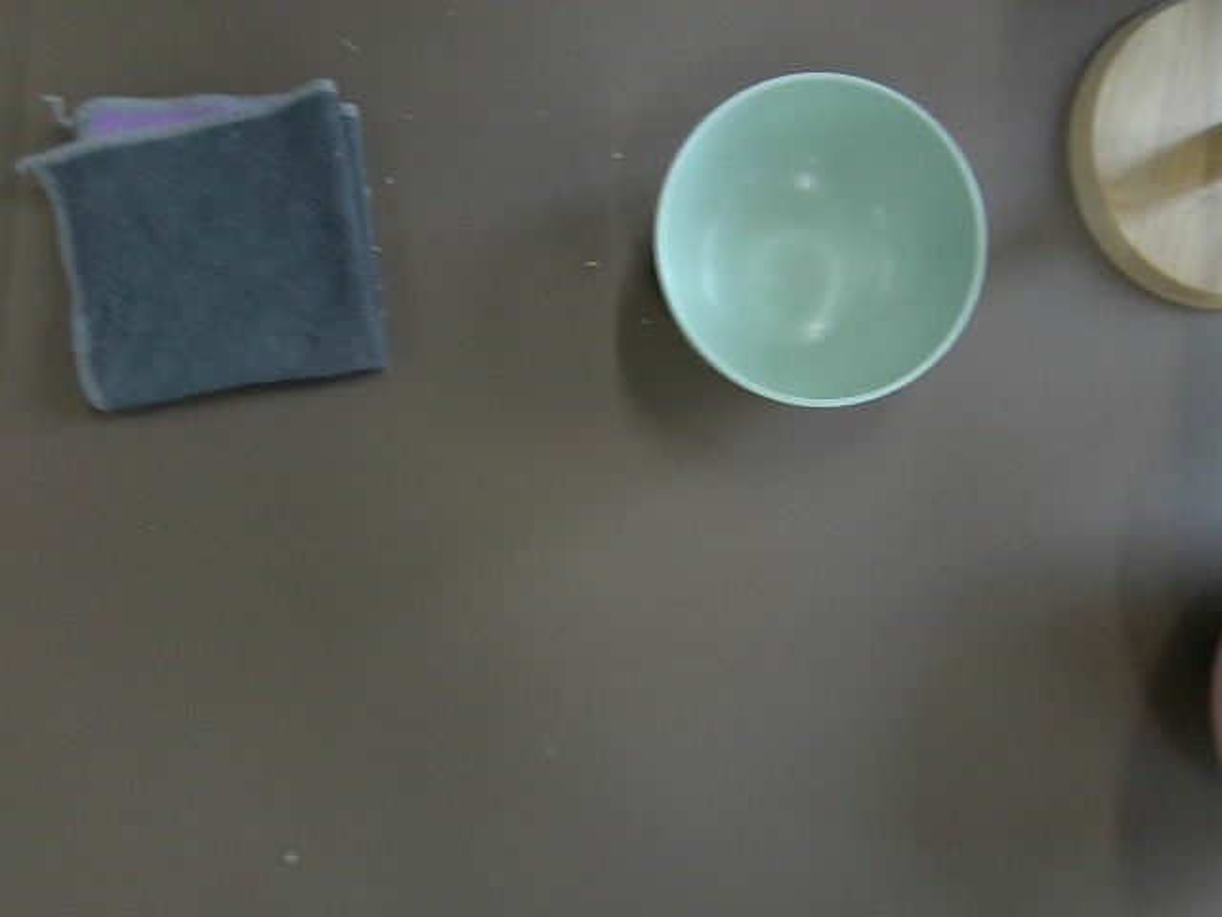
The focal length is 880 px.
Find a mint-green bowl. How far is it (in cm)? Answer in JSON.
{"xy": [764, 342], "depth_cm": 39.8}
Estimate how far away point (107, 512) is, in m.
0.376
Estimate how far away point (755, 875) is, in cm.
39.9
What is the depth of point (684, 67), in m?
0.404
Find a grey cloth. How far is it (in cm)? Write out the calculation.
Pixel: (218, 239)
Opposite edges: (63, 261), (368, 214)
Size in the image = √((368 − 63)² + (261 − 214)²) = 309 px
Real size ≈ 12.8 cm
Distance = focal length × real size / size in the image = 880 × 12.8 / 309 = 36.5 cm
